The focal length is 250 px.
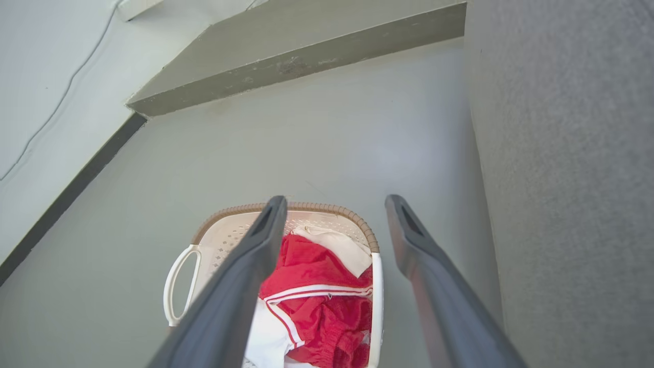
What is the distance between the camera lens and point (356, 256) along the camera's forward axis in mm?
362

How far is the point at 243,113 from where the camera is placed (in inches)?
25.90

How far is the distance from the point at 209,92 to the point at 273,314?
63.1 centimetres

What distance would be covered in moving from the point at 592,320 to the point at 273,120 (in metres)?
0.599

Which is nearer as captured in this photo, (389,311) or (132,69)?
(389,311)

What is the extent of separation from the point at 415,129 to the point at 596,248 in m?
0.372

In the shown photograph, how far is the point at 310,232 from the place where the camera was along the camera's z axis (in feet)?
1.214

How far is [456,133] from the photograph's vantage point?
428mm

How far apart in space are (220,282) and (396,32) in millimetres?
580

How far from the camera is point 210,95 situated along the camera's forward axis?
71.7 cm

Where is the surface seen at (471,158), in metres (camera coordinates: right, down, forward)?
(0.234, -0.038, 0.401)

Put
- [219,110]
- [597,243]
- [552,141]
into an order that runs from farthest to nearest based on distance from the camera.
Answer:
[219,110] → [552,141] → [597,243]

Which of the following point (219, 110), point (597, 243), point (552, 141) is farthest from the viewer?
point (219, 110)

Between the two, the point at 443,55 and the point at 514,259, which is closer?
the point at 514,259

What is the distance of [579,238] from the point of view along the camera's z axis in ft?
0.401

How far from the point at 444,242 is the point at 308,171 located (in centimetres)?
27.8

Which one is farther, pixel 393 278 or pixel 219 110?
pixel 219 110

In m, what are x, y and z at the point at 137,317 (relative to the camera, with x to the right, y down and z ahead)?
(-0.414, 0.294, 0.526)

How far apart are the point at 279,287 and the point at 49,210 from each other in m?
0.995

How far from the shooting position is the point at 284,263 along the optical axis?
1.158 ft

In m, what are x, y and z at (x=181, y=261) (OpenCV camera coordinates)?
(-0.205, 0.112, 0.347)

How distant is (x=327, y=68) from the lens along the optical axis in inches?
23.69

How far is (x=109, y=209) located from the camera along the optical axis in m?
0.719
